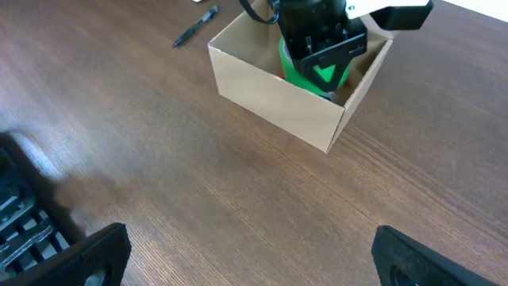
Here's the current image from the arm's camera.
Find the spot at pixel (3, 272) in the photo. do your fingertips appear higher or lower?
higher

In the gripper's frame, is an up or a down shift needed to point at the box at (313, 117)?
down

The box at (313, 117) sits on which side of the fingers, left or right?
right

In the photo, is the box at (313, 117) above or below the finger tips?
above

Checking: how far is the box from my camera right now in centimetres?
30.5cm

